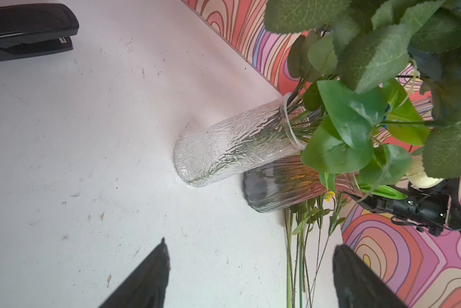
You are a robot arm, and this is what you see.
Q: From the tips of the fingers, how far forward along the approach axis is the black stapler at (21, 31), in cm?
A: 15.9
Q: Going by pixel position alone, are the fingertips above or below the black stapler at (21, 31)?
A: below
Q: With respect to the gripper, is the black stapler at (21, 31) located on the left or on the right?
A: left
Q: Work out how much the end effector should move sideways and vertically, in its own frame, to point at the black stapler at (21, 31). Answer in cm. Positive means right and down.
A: -21.3, -7.5
